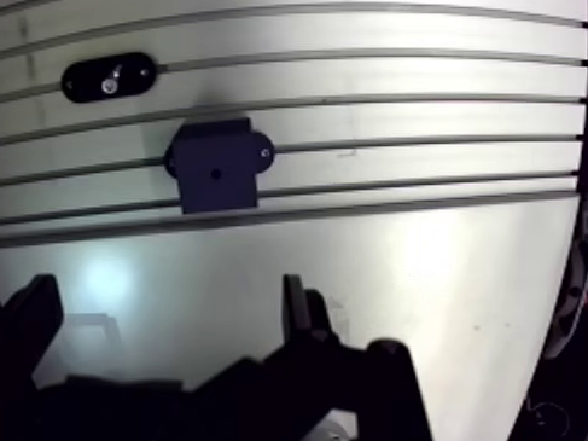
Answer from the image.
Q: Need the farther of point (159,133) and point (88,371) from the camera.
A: Point (88,371)
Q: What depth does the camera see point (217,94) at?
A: 0.466 metres
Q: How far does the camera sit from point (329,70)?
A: 0.468 metres
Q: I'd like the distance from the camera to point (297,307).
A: 0.141 metres
